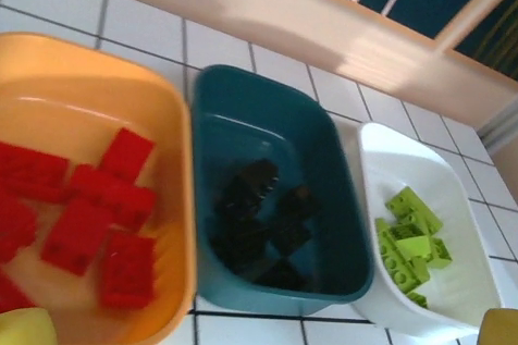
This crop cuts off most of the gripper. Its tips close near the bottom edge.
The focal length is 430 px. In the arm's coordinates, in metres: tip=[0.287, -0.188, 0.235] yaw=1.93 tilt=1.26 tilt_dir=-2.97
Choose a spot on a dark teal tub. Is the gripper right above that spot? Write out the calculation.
Dark teal tub: pixel (250, 116)
Spot straight below the gripper: below the image
Error right in the image ≈ 0.099 m
Error up in the image ≈ 0.338 m
Image right, in the arm's axes = (cos(yaw), sin(yaw)) = (cos(1.93), sin(1.93)) = (-0.352, 0.936)
Image up, in the arm's axes = (-sin(yaw), cos(yaw)) = (-0.936, -0.352)
Move = error right * image right + error up * image up = 0.099 * (-0.352, 0.936) + 0.338 * (-0.936, -0.352) = (-0.351, -0.026) m
Goal = tip + move = (0.287, -0.188) + (-0.351, -0.026) = (-0.064, -0.214) m
Length of the move = sqrt((-0.351)^2 + (-0.026)^2) = 0.352 m
Lined up (within 0.02 m)? 0.352 >= 0.02, so no
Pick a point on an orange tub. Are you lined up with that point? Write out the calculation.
Orange tub: pixel (35, 91)
Spot straight below the gripper: below the image
Error right in the image ≈ -0.104 m
Error up in the image ≈ 0.260 m
Image right, in the arm's axes = (cos(yaw), sin(yaw)) = (cos(1.93), sin(1.93)) = (-0.352, 0.936)
Image up, in the arm's axes = (-sin(yaw), cos(yaw)) = (-0.936, -0.352)
Move = error right * image right + error up * image up = -0.104 * (-0.352, 0.936) + 0.260 * (-0.936, -0.352) = (-0.207, -0.189) m
Goal = tip + move = (0.287, -0.188) + (-0.207, -0.189) = (0.080, -0.377) m
Length of the move = sqrt((-0.207)^2 + (-0.189)^2) = 0.280 m
Lined up (within 0.02 m)? 0.280 >= 0.02, so no
